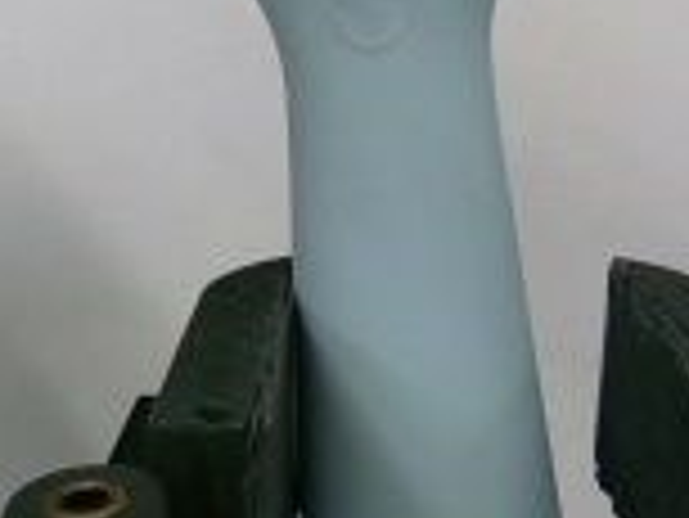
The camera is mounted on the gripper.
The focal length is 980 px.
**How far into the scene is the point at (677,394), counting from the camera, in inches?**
3.1 in.

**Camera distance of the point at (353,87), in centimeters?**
About 10.0 cm from the camera.

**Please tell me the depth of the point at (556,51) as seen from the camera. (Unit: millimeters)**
About 329 mm.

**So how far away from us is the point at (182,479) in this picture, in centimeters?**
I'd say 6.8 cm.

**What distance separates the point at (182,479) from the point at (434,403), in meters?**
About 0.034 m apart.

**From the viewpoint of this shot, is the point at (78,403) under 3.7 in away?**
no

